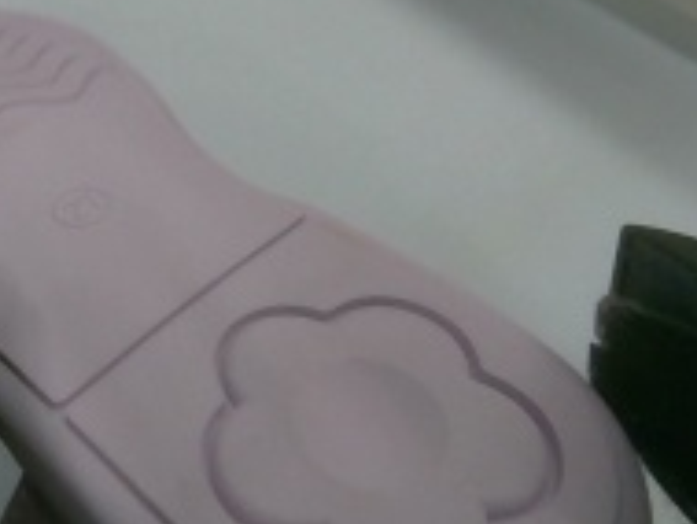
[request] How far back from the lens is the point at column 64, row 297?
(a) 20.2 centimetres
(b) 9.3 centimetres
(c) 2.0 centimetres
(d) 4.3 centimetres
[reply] (b)
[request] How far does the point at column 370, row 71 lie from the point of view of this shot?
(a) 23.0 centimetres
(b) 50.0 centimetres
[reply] (a)
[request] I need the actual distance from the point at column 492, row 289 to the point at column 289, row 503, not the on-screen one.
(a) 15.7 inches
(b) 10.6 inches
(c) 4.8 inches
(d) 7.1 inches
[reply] (c)
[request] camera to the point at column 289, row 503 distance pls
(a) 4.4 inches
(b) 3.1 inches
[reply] (b)
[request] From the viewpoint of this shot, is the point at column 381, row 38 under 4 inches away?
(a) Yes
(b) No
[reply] (b)
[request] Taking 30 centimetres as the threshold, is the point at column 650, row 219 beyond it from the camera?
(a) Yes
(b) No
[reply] (b)
